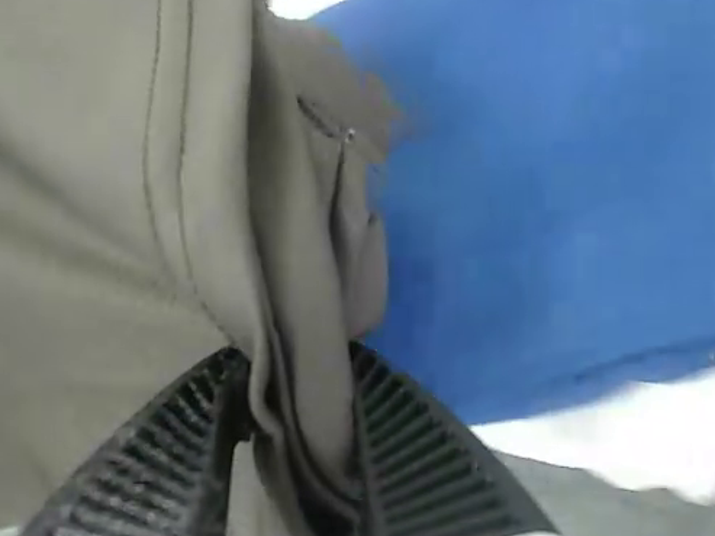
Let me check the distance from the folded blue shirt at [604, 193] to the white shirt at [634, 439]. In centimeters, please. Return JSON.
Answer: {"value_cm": 7.8}
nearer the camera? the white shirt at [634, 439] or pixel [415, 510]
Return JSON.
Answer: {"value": "pixel [415, 510]"}
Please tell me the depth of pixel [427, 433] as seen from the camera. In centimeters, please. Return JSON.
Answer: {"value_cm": 10.5}
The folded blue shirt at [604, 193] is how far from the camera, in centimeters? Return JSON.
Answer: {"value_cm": 19.6}
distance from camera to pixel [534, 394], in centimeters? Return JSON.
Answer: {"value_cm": 19.5}
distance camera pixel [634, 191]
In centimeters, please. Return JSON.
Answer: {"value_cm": 19.6}
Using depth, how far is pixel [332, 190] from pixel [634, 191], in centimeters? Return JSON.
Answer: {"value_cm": 9.2}
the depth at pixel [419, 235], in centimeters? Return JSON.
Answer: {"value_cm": 19.7}
